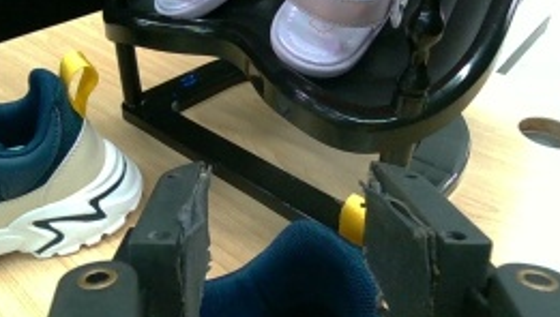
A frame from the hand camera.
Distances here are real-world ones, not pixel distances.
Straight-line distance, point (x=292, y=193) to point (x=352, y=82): 0.101 m.
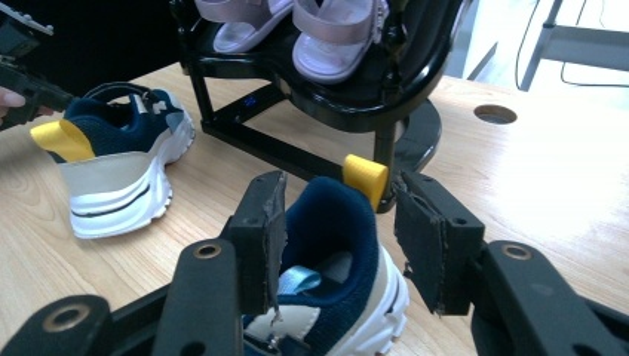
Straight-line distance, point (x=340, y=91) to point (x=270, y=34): 0.119 m.
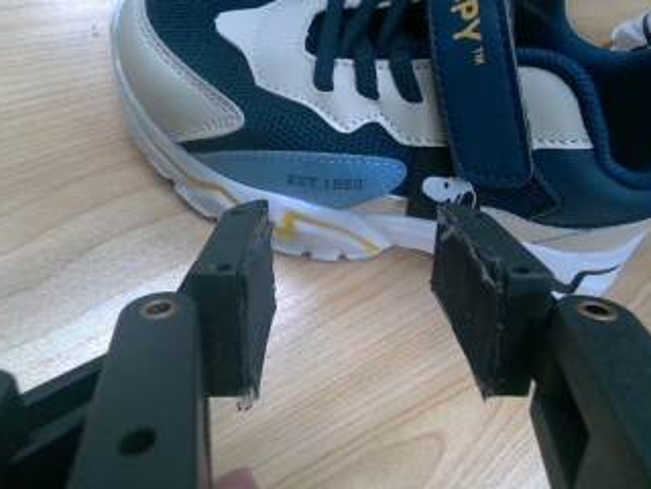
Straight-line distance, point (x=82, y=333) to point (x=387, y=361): 0.103 m.
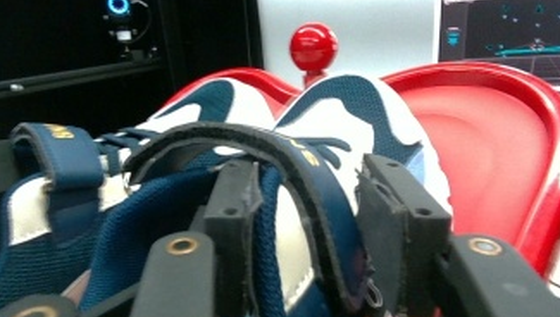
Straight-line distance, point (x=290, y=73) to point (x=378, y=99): 1.555 m.
